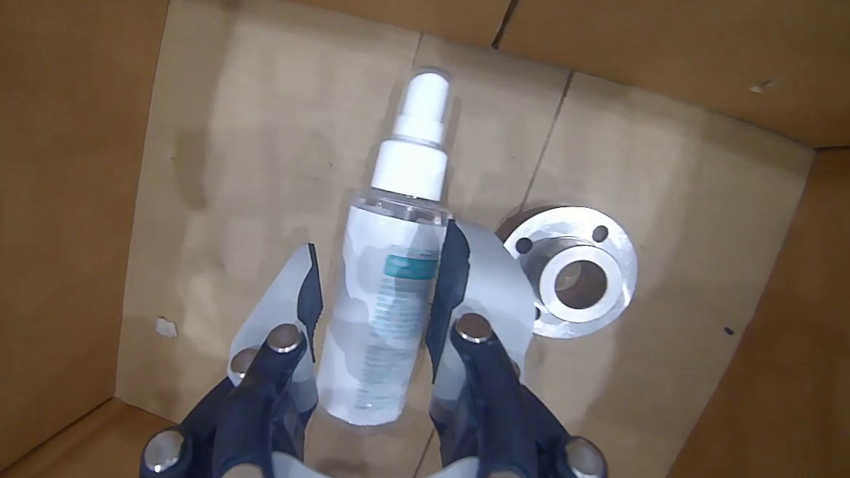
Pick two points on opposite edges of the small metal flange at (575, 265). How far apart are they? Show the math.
Real span ≈ 5.2 cm
Opposite edges: (556, 207), (597, 329)
Span in pixels = √((597 - 556)² + (329 - 207)²) = 129 px
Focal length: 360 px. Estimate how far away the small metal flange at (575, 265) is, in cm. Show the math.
Depth = focal length · real span / span in pixels = 360 · 5.2 / 129 = 14.5 cm
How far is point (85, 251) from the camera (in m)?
0.156
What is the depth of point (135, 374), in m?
0.189
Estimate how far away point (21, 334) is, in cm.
13.5
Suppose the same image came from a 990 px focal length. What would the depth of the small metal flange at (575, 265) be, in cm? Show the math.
Depth = focal length · real span / span in pixels = 990 · 5.2 / 129 = 39.9 cm
